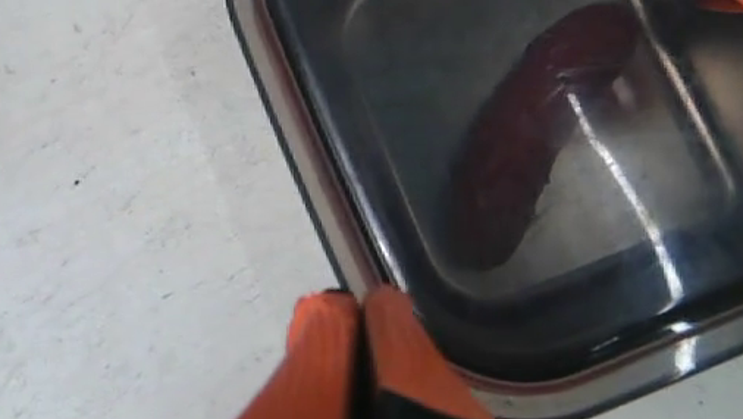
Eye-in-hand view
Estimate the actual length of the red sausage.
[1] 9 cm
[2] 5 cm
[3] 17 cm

1

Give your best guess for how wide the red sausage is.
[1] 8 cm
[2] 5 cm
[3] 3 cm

3

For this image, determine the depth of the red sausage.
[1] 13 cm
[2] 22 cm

2

